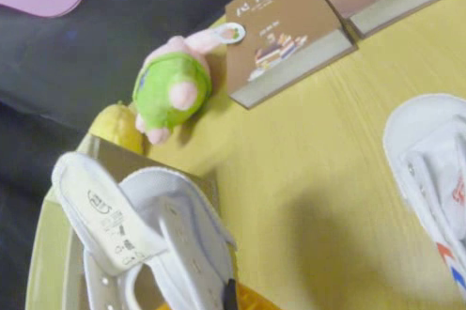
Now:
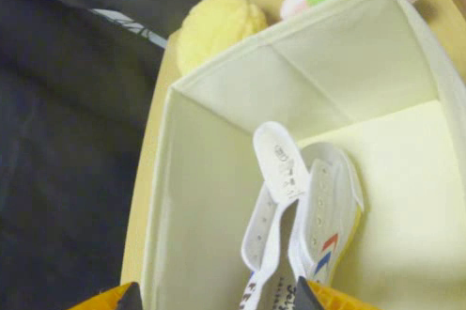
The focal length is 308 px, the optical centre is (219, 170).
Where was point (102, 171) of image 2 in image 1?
hidden
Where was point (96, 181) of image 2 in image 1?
hidden
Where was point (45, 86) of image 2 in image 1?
[9, 183]
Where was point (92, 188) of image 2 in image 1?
hidden
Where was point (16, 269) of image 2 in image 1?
out of view
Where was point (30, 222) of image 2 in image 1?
[7, 283]
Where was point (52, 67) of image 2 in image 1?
[13, 167]
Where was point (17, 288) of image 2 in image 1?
out of view
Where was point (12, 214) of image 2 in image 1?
out of view
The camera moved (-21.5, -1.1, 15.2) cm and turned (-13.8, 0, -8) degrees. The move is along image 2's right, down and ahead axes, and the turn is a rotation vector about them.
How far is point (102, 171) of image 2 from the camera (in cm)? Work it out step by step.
Same point in image 1: hidden, so can't triangulate
Depth by eye ≈ 61.5 cm
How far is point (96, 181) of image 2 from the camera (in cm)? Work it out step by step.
Same point in image 1: hidden, so can't triangulate
Depth by eye ≈ 60.4 cm
